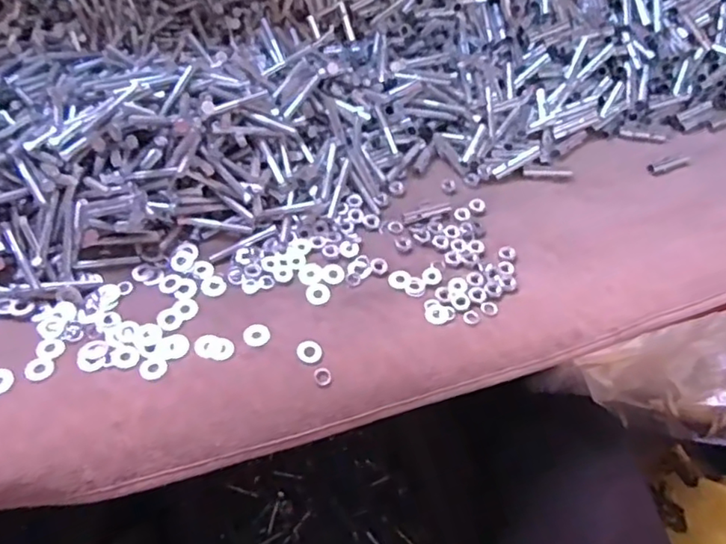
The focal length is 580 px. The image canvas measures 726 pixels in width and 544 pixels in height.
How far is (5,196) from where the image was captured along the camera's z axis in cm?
41.6

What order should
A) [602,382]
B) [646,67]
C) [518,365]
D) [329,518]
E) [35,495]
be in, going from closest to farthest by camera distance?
[35,495]
[518,365]
[602,382]
[646,67]
[329,518]

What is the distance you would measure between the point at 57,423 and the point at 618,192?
46.7cm

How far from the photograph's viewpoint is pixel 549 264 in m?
0.462

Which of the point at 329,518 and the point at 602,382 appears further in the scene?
the point at 329,518

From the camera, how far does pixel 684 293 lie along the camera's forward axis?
45.8 centimetres

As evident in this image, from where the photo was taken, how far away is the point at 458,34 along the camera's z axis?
1.863 feet

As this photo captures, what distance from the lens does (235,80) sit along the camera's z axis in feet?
1.531

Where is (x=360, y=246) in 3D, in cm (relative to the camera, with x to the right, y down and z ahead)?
(-0.2, -2.0, 46.0)

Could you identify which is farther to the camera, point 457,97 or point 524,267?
point 457,97

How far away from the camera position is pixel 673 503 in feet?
1.850

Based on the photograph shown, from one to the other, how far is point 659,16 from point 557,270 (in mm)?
298

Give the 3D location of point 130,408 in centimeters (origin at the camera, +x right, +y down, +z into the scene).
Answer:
(-15.1, 8.9, 37.8)

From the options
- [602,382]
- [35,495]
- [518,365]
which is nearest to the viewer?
[35,495]

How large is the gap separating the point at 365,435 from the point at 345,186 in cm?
47.5

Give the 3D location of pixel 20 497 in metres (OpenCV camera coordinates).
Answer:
(-0.210, 0.138, 0.356)

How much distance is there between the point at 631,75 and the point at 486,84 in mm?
143

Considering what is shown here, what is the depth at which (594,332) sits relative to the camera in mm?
432

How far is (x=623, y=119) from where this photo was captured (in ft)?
1.791

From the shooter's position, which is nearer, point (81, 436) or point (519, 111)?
point (81, 436)

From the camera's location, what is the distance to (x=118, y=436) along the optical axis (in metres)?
0.371

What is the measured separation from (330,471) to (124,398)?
42.3cm

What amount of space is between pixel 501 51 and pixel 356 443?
546mm
